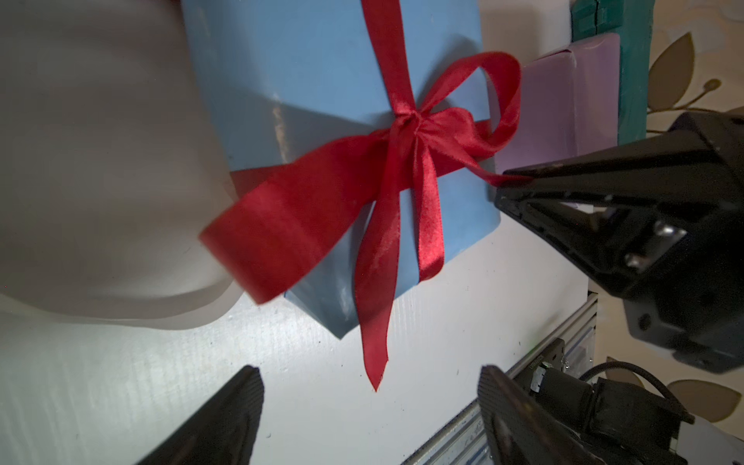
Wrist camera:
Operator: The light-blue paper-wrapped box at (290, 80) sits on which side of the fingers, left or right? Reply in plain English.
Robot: The light-blue paper-wrapped box? left.
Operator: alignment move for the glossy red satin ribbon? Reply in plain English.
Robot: That's 9 millimeters to the right and 65 millimeters up.
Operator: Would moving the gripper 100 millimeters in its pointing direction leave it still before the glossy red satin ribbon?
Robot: no
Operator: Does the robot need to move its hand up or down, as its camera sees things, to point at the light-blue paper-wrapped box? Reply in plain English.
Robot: Go up.
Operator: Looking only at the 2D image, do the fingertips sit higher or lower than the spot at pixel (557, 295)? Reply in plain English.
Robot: In the 2D image, the fingertips appear lower than the spot at pixel (557, 295).
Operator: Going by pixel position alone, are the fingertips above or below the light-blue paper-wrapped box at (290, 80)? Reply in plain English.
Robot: The fingertips appear below the light-blue paper-wrapped box at (290, 80) in the image.
